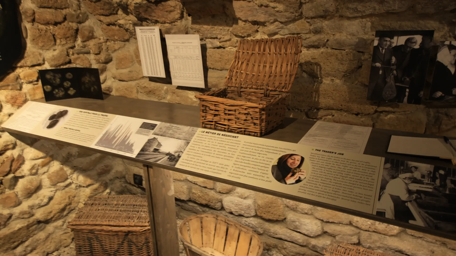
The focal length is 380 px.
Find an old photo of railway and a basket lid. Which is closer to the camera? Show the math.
Old photo of railway: pixel (163, 150), depth ≈ 174.8 cm
Basket lid: pixel (114, 212), depth ≈ 247.2 cm
Comparison: 174.8 < 247.2
Answer: old photo of railway
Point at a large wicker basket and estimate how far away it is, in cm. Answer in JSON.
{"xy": [253, 87], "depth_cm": 184.8}
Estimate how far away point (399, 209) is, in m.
1.306
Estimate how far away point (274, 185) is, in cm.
147.2
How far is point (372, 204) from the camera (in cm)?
133.0
